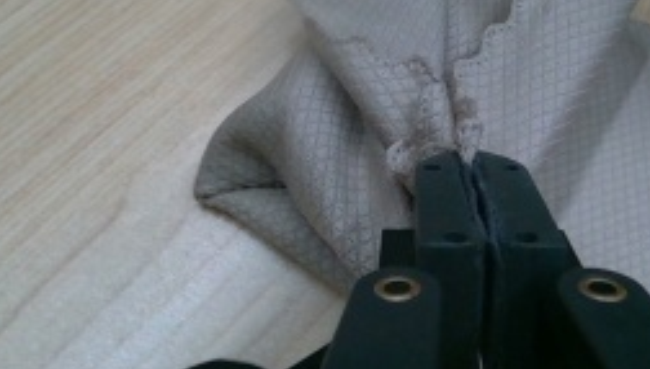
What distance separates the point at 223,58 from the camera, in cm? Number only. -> 17.0
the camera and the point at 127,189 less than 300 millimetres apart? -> Yep.
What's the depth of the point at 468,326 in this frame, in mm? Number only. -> 75
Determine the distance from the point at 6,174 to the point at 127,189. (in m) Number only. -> 0.031
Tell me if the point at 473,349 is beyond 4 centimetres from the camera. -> Yep.
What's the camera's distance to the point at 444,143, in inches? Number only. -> 4.0
